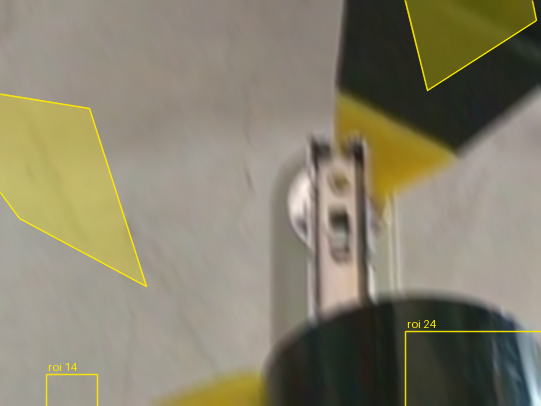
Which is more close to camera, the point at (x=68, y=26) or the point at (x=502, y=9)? the point at (x=502, y=9)
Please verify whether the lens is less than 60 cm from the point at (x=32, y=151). yep
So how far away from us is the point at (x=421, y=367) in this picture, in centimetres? 7.2 cm
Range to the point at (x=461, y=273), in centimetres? 35.1 cm
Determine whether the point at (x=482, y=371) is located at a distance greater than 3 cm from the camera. yep
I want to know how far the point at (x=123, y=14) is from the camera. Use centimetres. 40.9 cm
